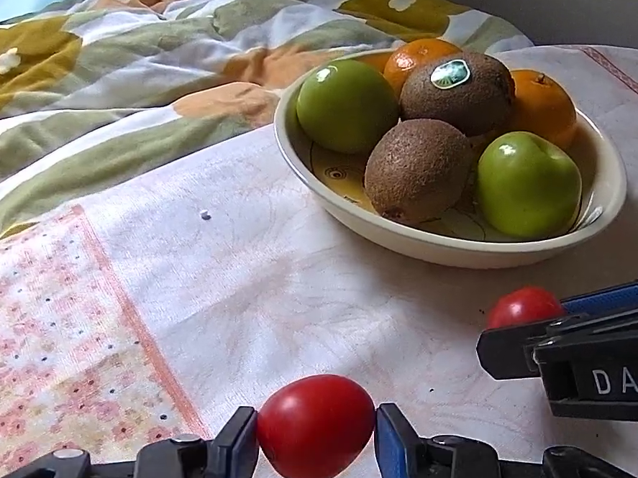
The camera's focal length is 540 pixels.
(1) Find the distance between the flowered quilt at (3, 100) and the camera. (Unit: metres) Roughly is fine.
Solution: 0.67 m
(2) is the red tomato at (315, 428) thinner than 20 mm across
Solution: Nope
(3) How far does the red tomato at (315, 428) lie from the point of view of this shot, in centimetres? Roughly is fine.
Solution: 14 cm
